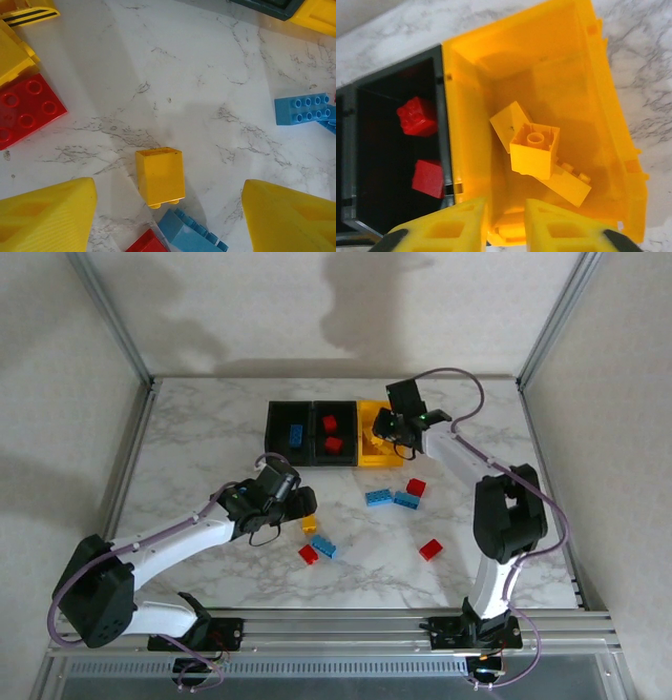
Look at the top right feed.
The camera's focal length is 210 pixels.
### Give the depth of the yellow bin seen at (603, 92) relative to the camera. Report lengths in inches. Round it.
5 in

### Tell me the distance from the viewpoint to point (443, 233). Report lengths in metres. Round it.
0.07 m

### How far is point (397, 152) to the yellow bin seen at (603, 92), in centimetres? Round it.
23 cm

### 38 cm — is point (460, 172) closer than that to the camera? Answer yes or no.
yes

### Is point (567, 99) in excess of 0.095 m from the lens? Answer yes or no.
yes

